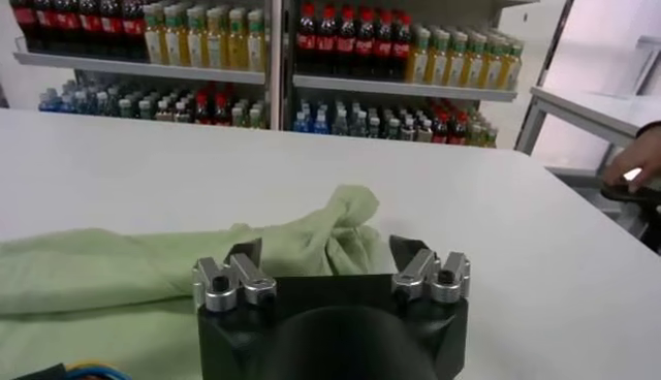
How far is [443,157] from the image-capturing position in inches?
20.42

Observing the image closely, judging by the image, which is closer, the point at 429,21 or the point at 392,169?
the point at 392,169

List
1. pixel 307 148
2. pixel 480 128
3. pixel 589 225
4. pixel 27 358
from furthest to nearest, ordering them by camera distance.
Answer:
1. pixel 480 128
2. pixel 307 148
3. pixel 589 225
4. pixel 27 358

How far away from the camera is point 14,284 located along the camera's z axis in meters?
0.232

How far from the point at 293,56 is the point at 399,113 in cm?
53.0

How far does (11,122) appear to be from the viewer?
493mm

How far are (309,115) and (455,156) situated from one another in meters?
0.963

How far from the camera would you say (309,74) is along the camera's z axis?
4.203 feet

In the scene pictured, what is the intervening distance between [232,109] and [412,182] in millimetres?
1102

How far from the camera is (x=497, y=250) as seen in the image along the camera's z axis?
0.327 metres

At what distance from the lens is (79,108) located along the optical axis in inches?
51.79

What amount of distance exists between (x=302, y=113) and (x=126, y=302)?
1.219 meters

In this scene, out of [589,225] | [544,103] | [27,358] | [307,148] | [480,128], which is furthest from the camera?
[480,128]

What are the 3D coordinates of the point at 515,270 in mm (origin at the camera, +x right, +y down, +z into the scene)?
(163, 68, 305)

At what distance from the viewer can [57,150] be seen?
43.2cm

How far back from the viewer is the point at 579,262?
32.1cm

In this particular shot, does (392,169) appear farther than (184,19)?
No

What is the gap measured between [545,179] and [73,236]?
55.1 centimetres

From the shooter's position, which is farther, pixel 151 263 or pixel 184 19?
pixel 184 19

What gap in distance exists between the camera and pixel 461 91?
132.1cm

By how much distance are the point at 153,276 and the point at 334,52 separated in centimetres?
120.0

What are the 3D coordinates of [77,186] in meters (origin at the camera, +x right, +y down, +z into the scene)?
(-0.276, -0.008, 0.365)

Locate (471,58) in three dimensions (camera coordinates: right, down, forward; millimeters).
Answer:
(519, -513, 1289)
